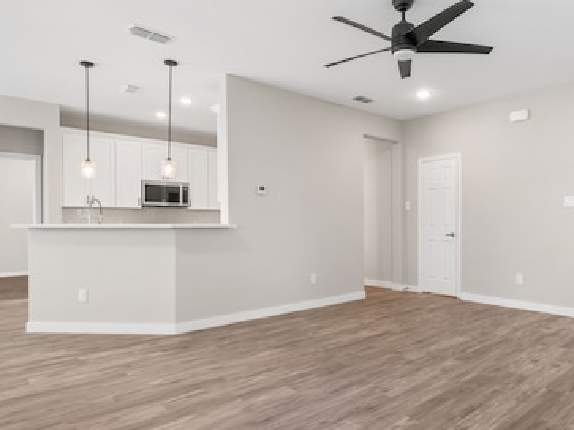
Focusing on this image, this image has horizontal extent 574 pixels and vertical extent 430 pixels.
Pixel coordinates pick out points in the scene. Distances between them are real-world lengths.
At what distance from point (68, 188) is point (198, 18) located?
14.1 ft

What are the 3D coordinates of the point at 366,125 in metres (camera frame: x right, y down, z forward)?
(1.28, -1.39, 6.29)

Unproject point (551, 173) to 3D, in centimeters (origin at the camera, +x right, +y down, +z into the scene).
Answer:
(338, -54, 479)

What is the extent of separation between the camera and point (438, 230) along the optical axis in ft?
20.3

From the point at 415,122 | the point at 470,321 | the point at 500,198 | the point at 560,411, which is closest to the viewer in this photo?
the point at 560,411

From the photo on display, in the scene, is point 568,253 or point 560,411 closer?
point 560,411

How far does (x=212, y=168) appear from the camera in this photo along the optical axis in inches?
327

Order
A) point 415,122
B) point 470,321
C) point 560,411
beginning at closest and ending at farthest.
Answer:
point 560,411 → point 470,321 → point 415,122

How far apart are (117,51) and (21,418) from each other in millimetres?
3339

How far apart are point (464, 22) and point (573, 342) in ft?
10.3

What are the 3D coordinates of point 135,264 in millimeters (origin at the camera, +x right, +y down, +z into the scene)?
(-1559, 538, 4604)

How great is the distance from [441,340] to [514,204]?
8.27 ft

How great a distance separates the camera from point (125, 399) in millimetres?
2883

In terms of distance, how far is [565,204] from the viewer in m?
4.64

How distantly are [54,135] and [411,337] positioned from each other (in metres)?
5.78

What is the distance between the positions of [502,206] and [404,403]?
3.84 m

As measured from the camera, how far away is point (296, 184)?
18.0ft

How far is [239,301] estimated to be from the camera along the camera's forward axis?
4.94 m

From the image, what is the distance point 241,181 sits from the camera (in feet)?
16.4

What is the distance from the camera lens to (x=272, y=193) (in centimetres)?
527

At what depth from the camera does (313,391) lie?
2819 millimetres

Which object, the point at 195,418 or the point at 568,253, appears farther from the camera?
the point at 568,253

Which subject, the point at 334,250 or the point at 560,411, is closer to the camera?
the point at 560,411
